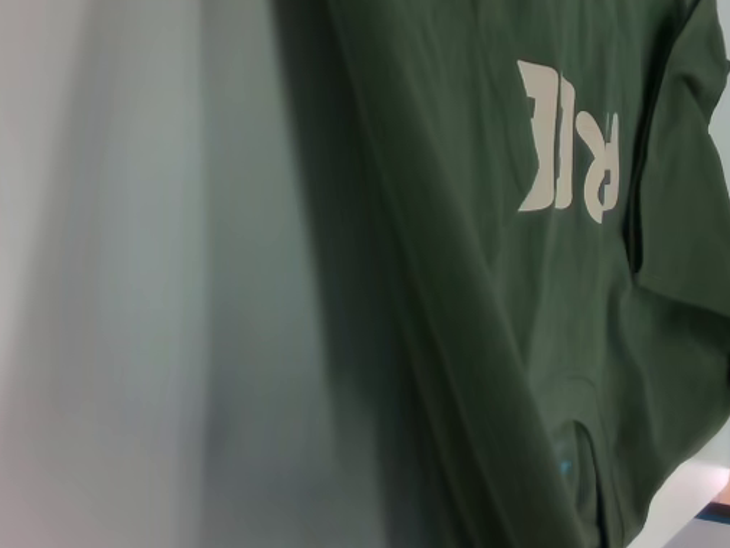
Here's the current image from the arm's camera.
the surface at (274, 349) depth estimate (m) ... 0.199
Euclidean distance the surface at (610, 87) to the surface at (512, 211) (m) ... 0.128
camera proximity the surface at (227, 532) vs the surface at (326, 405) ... surface at (227, 532)
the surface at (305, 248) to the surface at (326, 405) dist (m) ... 0.041
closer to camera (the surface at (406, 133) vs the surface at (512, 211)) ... surface at (406, 133)
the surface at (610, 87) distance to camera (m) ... 0.399
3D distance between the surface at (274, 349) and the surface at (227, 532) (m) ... 0.040
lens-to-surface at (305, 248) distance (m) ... 0.207
